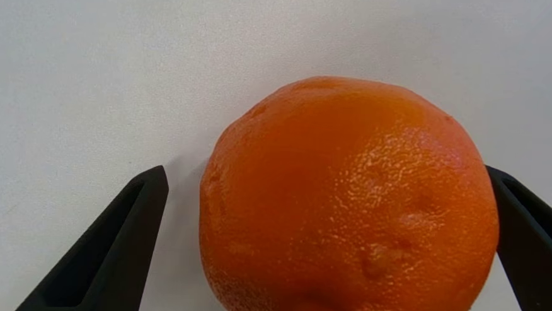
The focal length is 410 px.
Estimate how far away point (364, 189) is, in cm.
7.5
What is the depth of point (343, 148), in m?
0.08
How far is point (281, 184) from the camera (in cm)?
7.8
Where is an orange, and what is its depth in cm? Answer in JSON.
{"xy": [348, 219], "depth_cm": 7.5}
